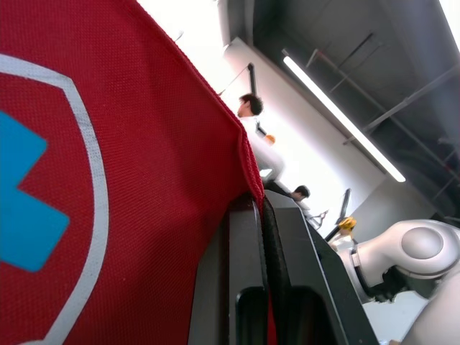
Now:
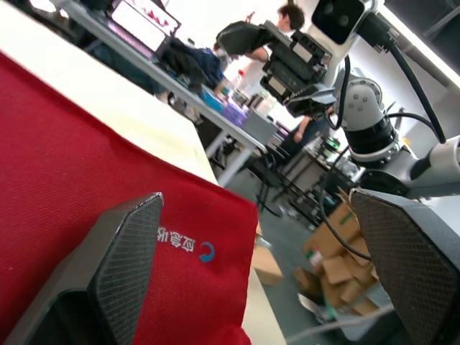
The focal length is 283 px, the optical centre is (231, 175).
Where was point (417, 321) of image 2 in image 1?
on the gripper
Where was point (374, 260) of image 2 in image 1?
on the gripper
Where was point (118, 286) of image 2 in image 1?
on the gripper
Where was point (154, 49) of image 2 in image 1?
hidden
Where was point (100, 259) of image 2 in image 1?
on the gripper
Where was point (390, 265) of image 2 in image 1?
on the gripper
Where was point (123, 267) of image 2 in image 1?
on the gripper
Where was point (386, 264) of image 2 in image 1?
on the gripper
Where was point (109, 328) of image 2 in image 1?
on the gripper
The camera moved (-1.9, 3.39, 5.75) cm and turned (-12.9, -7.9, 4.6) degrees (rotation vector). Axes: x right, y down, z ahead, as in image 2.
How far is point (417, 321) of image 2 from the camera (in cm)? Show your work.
In image 1: it moves with the camera, so can't triangulate
Depth ≈ 6.6 cm
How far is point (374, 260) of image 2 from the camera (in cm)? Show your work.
In image 1: it moves with the camera, so can't triangulate
Depth ≈ 8.8 cm
